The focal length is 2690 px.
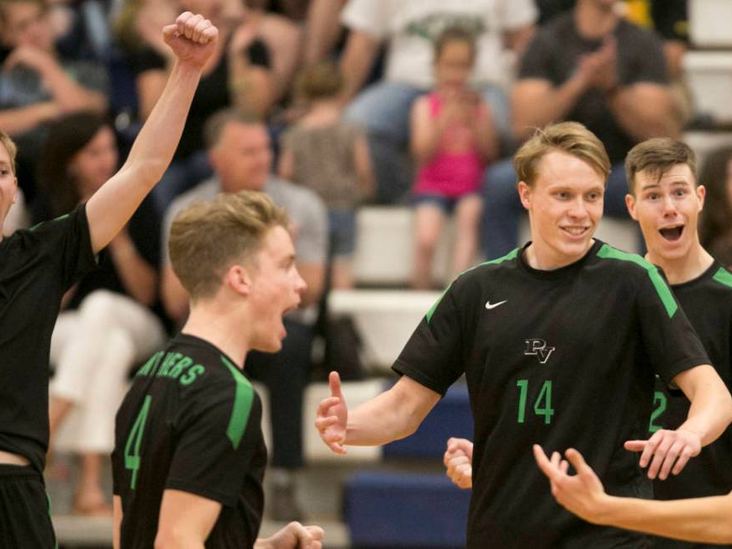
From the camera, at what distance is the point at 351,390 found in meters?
15.5

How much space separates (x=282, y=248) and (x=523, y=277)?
1.45 metres

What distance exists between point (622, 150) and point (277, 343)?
31.6ft

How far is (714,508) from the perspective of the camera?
610 centimetres

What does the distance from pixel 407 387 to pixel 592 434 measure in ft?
2.75

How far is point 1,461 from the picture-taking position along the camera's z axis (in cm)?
780

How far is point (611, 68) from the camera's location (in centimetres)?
1634

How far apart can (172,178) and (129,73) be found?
265cm

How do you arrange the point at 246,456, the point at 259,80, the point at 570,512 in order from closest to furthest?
the point at 246,456 → the point at 570,512 → the point at 259,80

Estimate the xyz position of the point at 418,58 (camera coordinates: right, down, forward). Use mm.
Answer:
(359, -1463, 18234)

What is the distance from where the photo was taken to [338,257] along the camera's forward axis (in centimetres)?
1670

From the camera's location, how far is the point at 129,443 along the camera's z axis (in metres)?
6.63

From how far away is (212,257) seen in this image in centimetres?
686

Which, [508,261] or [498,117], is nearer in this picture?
[508,261]

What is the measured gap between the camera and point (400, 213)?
17.5 meters

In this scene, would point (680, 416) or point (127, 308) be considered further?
point (127, 308)

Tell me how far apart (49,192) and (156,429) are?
29.7ft

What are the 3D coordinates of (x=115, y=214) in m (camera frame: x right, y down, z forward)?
(-0.75, -0.18, 8.11)

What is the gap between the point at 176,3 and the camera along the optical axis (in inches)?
713

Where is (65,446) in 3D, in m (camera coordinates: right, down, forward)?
(-1.70, 0.97, 15.20)

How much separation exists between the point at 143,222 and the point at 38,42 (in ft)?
9.72

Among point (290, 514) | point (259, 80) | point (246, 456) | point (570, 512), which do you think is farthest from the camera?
point (259, 80)

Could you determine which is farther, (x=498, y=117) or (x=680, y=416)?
(x=498, y=117)
